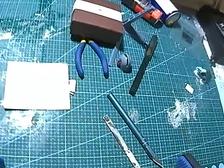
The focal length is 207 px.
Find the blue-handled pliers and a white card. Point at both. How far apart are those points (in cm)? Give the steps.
Blue-handled pliers: pixel (78, 60), depth ≈ 32.6 cm
White card: pixel (37, 85), depth ≈ 29.9 cm
Offset in the image plane ≈ 7.4 cm
Depth offset = 32.6 - 29.9 = 2.7 cm
Distance = √(offset in the image plane² + depth offset²) = √(7.4² + 2.7²) = 7.9 cm
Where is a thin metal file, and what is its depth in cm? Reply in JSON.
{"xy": [124, 145], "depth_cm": 28.9}
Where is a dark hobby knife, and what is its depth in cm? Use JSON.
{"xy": [135, 129], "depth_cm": 30.2}
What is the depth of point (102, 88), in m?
0.32
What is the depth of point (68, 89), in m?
0.31
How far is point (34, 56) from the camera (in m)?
0.32
